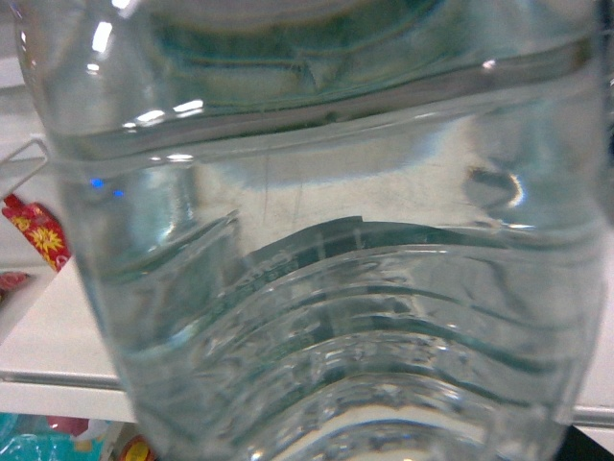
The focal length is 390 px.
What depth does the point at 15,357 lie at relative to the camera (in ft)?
1.057

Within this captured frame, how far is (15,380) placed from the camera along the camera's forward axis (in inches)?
12.00

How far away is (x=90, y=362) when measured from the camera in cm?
30.2

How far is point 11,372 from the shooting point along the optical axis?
31.1 cm

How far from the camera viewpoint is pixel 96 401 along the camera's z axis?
27.9 centimetres

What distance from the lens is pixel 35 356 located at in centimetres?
31.9

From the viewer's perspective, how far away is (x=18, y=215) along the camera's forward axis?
673mm

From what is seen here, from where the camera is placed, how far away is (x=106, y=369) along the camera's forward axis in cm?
29.3

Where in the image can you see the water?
(326, 250)
